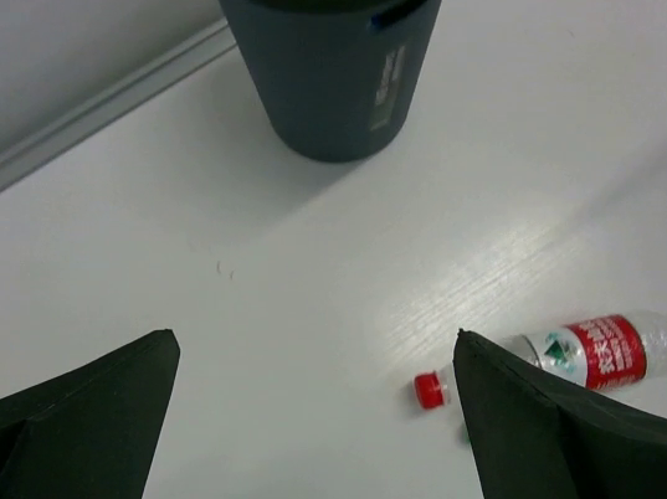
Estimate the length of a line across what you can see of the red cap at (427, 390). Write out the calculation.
Actual size: about 3.0 cm
Edge pixels: (424, 374), (432, 408)
Size in the image = sqrt((432 - 424)^2 + (408 - 374)^2) = 35 px
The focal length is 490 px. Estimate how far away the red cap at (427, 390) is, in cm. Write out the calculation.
Depth = focal length * actual size / size in the image = 490 * 3.0 / 35 = 42.0 cm
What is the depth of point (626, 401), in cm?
45.2
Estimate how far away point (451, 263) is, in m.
0.490
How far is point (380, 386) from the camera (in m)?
0.466
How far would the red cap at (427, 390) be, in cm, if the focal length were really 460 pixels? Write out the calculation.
Depth = focal length * actual size / size in the image = 460 * 3.0 / 35 = 39.4 cm
